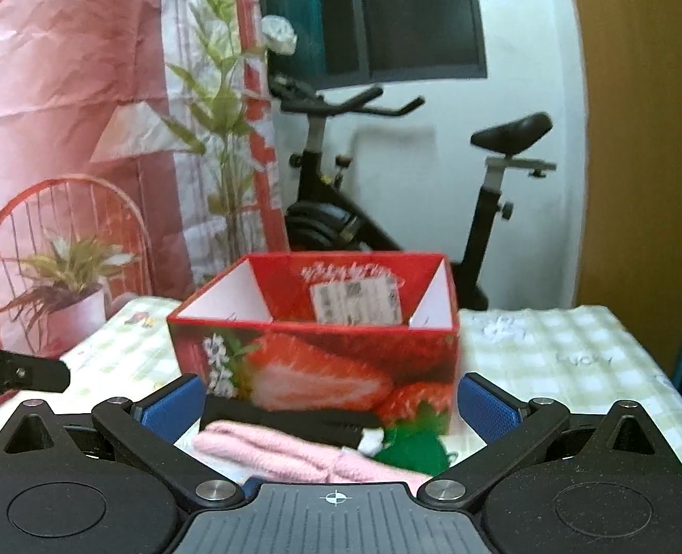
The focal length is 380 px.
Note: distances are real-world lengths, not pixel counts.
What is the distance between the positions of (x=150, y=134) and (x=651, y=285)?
44.62 inches

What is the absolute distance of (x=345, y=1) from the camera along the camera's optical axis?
140.1cm

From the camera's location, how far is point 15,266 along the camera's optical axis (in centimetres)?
52.7

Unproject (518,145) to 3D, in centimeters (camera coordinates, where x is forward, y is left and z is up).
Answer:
(89.6, -46.1, 34.0)

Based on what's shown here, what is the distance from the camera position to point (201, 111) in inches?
35.19

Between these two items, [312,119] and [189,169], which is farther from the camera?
[312,119]

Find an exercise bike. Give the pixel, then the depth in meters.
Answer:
(339, 212), 1.271 meters

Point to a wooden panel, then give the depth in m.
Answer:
(626, 129), 0.549 m

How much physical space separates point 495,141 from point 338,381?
0.84 metres

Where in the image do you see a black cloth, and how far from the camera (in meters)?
(287, 421), 0.363 meters

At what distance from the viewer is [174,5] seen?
28.91 inches

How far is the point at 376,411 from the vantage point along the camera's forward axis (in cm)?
37.8

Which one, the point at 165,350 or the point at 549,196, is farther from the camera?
the point at 549,196

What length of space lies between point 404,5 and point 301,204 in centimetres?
94.1

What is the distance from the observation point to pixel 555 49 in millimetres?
999

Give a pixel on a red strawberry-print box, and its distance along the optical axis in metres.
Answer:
[319, 342], 0.362 metres

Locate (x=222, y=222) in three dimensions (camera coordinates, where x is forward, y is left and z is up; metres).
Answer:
(1.017, 0.321, 0.148)

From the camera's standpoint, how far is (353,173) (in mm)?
1506

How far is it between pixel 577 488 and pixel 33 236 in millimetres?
801

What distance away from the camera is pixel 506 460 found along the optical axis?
0.207 ft
